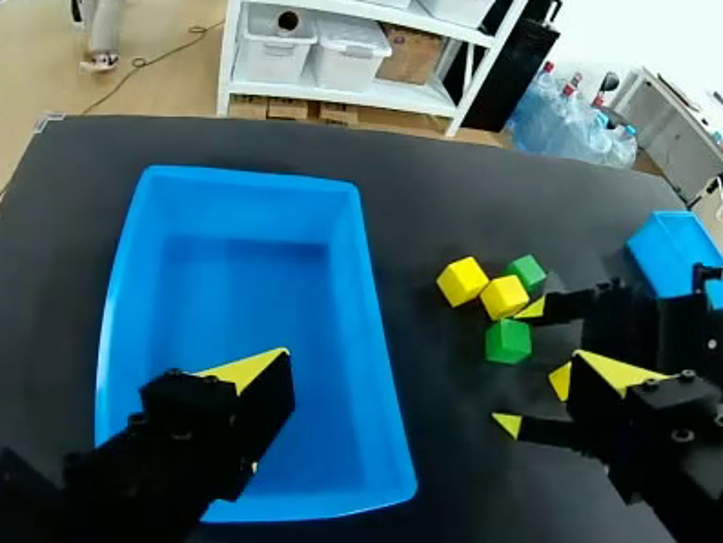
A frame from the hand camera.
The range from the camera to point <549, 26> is 1.34 metres.
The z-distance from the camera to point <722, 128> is 1.53 metres.
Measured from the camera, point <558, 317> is 0.29 metres away.
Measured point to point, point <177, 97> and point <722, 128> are 3.16 metres apart.
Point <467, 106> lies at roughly 1.64 metres from the camera.
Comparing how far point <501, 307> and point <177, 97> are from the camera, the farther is point <177, 97>.
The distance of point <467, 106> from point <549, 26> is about 0.57 metres.
